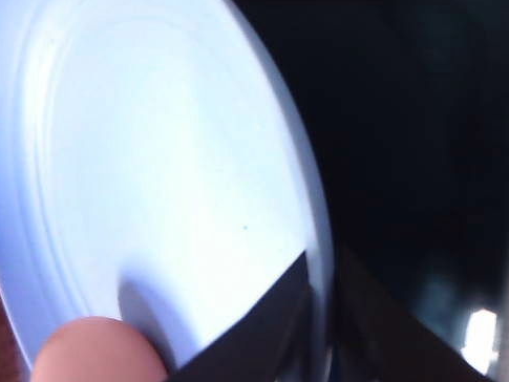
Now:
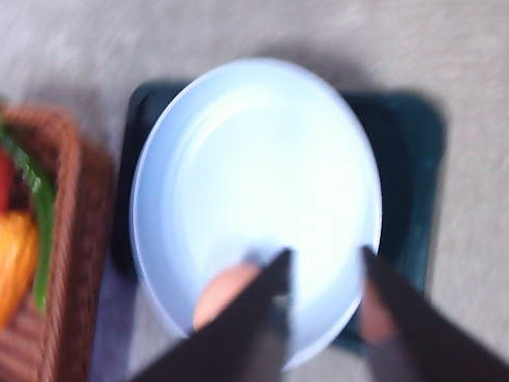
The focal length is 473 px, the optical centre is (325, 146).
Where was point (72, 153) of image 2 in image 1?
out of view
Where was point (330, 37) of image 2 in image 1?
out of view
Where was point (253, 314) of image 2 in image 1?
on the gripper
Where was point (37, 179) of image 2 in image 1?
out of view
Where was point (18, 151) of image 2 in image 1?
out of view
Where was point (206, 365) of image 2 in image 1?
on the gripper
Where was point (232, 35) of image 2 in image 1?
out of view
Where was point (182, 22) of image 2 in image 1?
out of view
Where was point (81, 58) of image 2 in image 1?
out of view
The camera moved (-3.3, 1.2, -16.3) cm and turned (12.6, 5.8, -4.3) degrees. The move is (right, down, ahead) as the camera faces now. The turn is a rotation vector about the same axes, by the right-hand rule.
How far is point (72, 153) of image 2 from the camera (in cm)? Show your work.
In image 1: out of view, so can't triangulate
Depth by eye ≈ 34.7 cm
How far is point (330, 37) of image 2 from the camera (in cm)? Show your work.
In image 1: out of view, so can't triangulate
Depth by eye ≈ 31.6 cm
